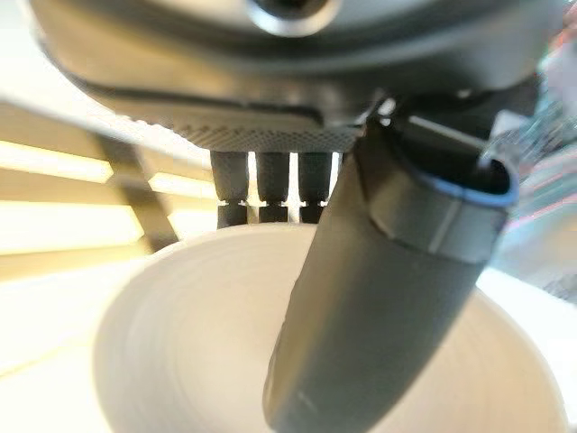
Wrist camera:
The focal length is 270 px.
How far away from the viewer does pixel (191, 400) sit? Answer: 142 millimeters
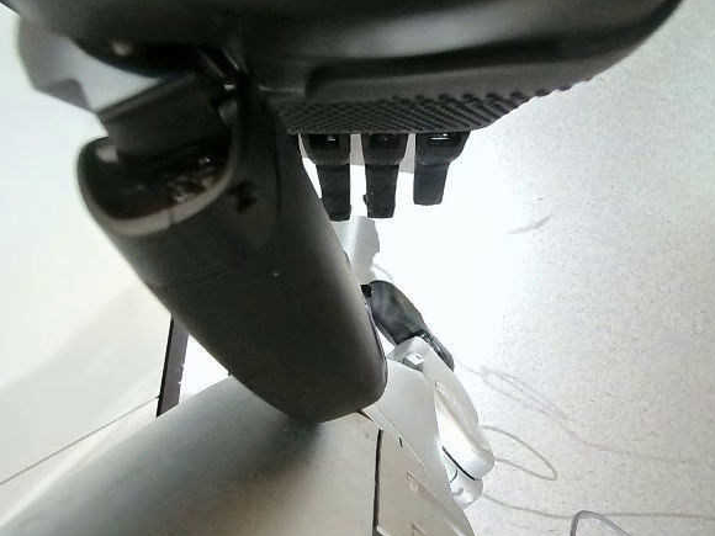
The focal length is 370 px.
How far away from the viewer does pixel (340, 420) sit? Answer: 111 millimeters
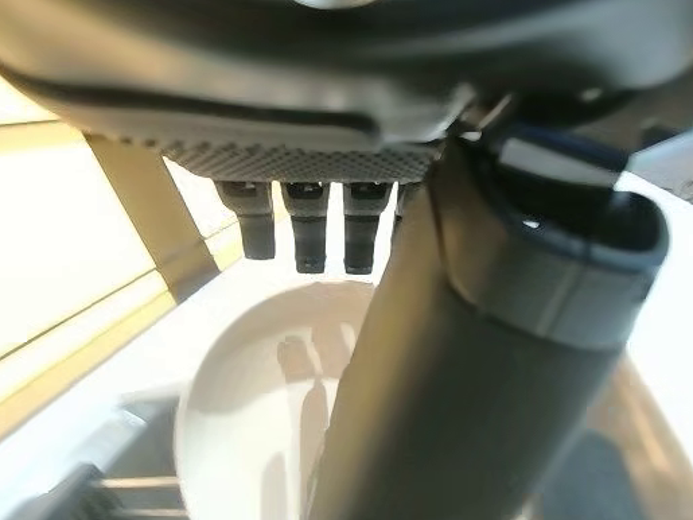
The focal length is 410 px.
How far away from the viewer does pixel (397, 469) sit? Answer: 63 millimeters
